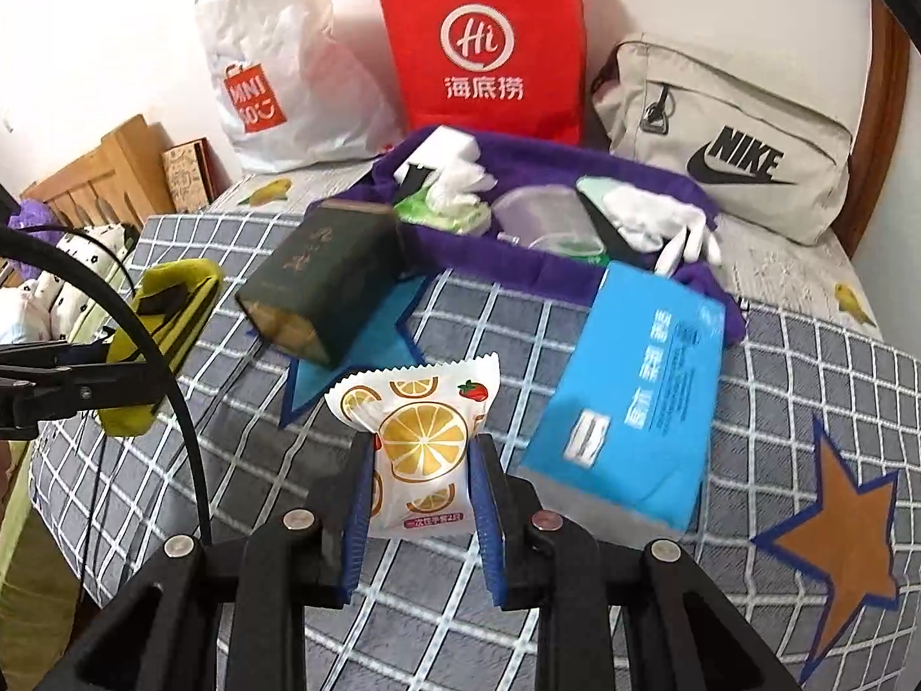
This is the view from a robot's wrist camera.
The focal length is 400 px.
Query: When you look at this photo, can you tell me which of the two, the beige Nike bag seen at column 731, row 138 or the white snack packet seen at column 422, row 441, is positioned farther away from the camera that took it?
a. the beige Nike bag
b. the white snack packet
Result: a.
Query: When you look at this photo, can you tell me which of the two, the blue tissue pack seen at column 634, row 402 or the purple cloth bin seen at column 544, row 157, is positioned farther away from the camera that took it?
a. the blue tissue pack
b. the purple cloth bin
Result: b.
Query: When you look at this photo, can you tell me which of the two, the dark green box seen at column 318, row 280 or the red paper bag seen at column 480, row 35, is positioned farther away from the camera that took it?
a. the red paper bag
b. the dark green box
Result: a.
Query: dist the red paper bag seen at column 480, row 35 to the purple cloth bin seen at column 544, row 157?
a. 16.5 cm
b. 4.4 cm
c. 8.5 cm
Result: a.
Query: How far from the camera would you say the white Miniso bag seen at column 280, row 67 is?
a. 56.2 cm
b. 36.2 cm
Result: b.
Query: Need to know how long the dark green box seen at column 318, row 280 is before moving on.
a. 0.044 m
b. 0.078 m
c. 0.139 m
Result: c.
